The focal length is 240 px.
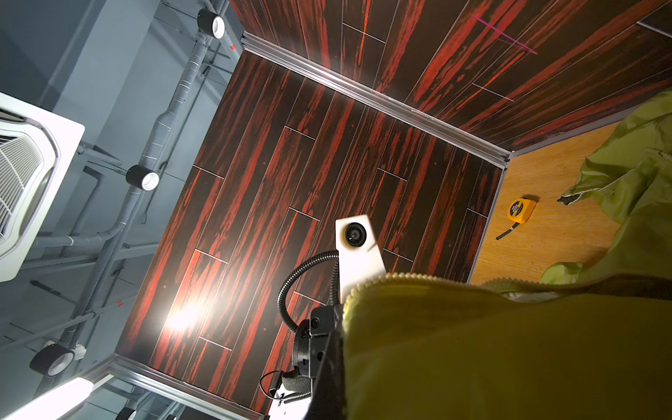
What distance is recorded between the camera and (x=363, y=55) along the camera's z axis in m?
0.631

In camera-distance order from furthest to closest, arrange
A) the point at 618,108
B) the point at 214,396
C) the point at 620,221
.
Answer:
the point at 214,396
the point at 618,108
the point at 620,221

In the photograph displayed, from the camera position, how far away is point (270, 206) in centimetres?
76.4

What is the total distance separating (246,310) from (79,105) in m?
1.907

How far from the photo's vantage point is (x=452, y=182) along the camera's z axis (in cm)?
80.7

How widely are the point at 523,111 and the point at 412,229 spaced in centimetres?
41.8

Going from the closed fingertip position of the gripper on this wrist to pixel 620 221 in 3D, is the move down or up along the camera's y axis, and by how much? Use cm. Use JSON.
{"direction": "up", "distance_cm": 3.0}

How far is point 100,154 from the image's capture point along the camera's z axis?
1831mm

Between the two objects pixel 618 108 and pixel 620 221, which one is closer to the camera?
pixel 620 221

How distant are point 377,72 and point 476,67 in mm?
264

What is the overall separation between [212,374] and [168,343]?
6.42 inches

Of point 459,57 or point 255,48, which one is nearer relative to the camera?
point 459,57

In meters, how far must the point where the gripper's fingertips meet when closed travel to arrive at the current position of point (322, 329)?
0.108

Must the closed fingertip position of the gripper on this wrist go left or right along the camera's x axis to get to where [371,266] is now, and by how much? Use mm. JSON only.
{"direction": "right", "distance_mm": 27}

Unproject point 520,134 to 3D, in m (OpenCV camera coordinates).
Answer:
(0.513, -0.197, 0.678)

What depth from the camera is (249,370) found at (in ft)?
2.408

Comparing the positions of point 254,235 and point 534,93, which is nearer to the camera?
point 534,93

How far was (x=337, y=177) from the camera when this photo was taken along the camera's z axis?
2.567 ft

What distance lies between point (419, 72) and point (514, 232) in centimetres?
46.1

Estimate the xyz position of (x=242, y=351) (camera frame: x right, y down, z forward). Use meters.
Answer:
(-0.317, 0.425, 0.736)

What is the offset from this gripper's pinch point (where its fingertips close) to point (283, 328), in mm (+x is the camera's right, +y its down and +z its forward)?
(-187, 311, 652)

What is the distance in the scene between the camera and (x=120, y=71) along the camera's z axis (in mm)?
1737

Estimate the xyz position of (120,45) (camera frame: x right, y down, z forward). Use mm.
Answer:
(-1595, -1087, 1678)

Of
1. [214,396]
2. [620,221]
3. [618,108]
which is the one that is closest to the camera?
[620,221]

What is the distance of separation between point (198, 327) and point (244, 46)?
0.862 m

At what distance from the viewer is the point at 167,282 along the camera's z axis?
2.407 ft

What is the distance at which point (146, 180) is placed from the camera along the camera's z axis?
1.933m
